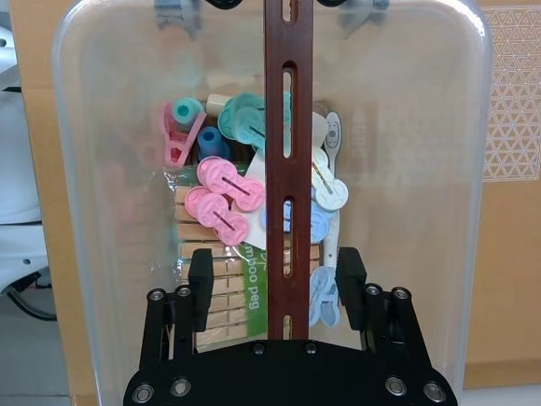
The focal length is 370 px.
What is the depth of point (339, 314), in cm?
32.6
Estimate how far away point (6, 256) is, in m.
0.467
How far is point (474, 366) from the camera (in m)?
0.382
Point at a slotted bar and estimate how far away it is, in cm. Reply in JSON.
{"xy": [287, 39], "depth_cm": 13.4}
